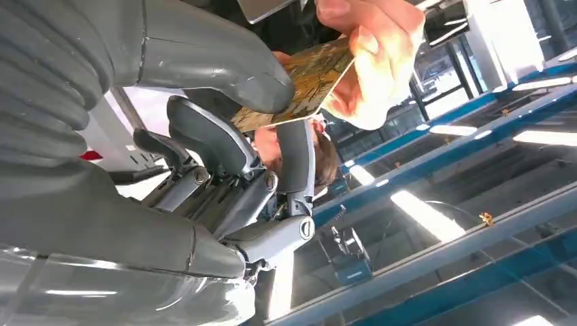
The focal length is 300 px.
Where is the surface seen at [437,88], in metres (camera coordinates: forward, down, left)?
(5.029, -1.323, -2.548)

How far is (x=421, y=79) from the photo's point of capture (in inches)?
197.88

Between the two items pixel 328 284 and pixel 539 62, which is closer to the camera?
pixel 328 284

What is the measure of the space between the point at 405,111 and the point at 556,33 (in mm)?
2629

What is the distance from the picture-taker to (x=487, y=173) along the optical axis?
381.0 cm

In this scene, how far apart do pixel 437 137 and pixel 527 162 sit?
1.396m

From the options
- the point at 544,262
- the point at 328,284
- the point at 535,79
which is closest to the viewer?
the point at 544,262

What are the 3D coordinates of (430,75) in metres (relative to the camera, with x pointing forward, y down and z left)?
(4.998, -1.548, -2.417)

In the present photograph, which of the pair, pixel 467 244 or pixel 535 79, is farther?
pixel 535 79

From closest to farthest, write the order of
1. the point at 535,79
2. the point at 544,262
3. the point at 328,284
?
the point at 544,262
the point at 328,284
the point at 535,79

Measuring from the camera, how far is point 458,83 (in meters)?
4.995

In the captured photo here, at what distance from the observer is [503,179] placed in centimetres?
358.5

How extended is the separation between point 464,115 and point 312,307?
13.842 ft

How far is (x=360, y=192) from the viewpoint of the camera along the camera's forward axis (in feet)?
13.971

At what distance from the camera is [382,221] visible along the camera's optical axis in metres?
3.938

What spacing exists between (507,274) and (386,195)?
2.319 m

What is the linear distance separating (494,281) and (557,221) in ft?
2.786

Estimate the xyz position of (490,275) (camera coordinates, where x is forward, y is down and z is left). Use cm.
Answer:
(204.0, 77.2, -141.5)

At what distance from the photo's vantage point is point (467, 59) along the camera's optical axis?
4839mm

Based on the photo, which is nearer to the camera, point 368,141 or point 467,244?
point 467,244

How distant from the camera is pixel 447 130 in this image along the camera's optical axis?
4.776 metres

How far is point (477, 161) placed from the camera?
160.92 inches

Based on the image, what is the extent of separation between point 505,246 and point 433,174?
1.893 m
